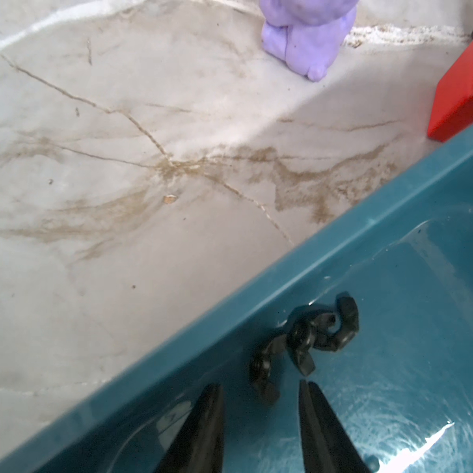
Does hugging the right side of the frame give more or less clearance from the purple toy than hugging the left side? Less.
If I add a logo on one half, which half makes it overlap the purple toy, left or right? Right.
